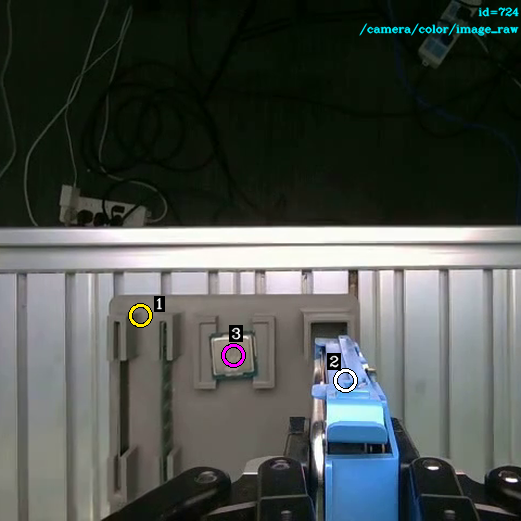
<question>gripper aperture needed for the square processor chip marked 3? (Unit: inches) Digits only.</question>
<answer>1.4</answer>
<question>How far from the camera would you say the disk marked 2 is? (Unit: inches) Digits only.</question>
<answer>6.2</answer>
